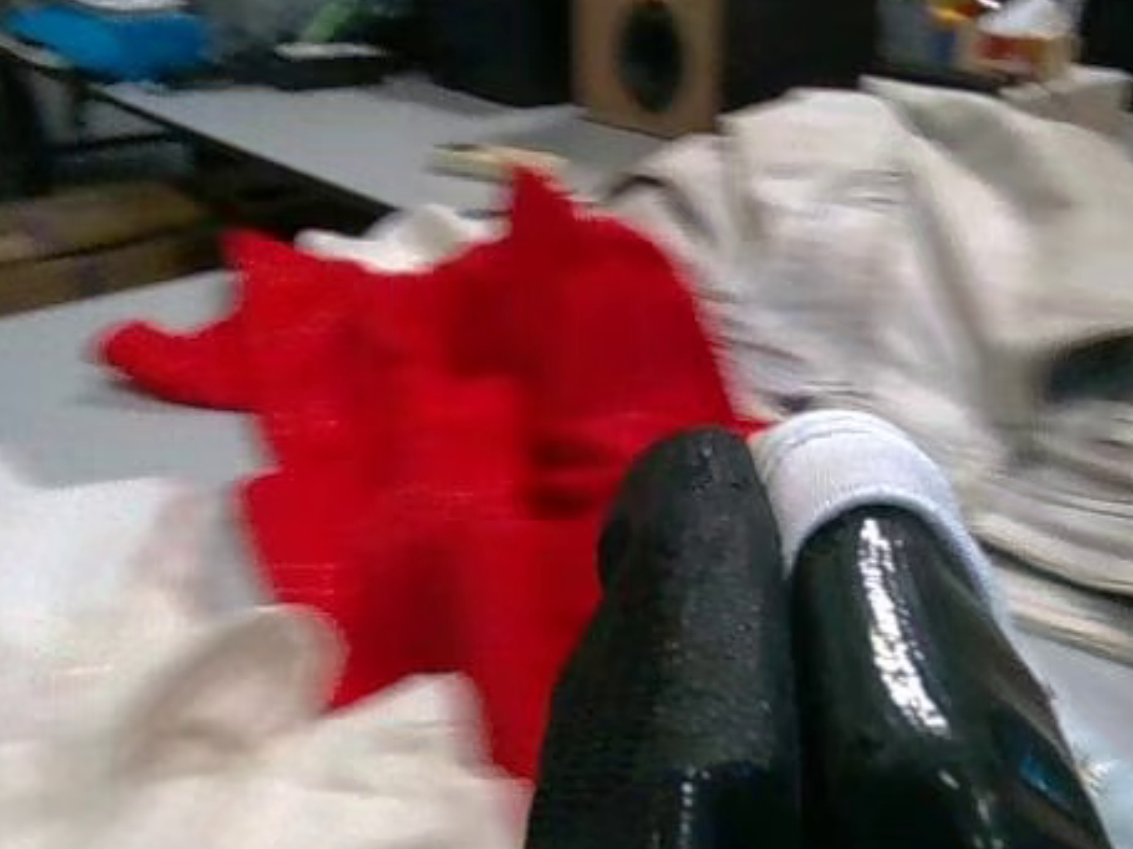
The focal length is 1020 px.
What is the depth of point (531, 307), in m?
0.407
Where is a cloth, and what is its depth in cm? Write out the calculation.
Position in the image: (459, 412)
Endpoints: (271, 582), (689, 298)
Size in pixels = sqrt((689 - 271)^2 + (582 - 298)^2) = 505 px
Real size ≈ 18.5 cm
Distance from the camera = focal length * real size / size in pixels = 1020 * 18.5 / 505 = 37.4 cm
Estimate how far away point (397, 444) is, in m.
0.370
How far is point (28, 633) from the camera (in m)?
0.278
